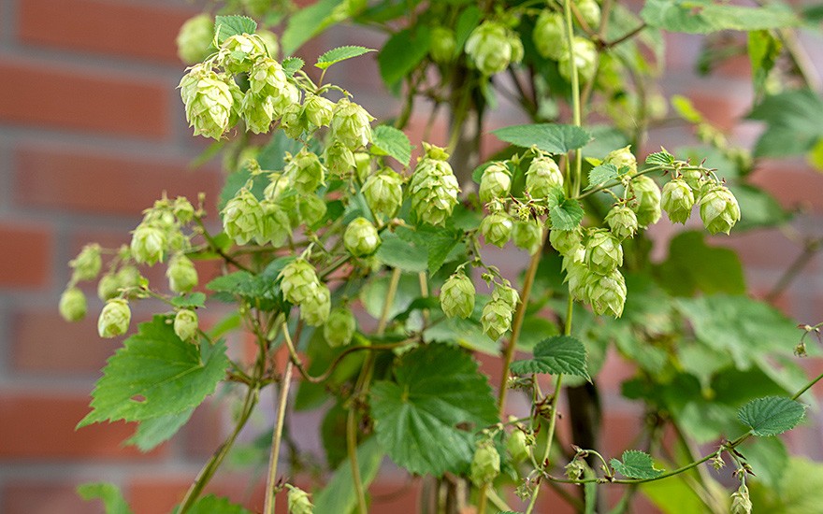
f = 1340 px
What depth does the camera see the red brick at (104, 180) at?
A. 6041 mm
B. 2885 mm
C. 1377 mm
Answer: C
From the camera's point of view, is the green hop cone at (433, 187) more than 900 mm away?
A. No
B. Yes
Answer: A
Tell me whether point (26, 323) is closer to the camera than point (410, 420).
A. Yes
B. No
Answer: B
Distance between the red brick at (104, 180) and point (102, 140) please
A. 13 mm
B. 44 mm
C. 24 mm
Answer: B
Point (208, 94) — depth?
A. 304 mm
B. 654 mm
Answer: B
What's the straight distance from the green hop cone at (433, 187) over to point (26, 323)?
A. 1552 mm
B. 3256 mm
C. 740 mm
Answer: C
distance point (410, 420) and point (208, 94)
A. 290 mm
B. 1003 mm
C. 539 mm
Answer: A
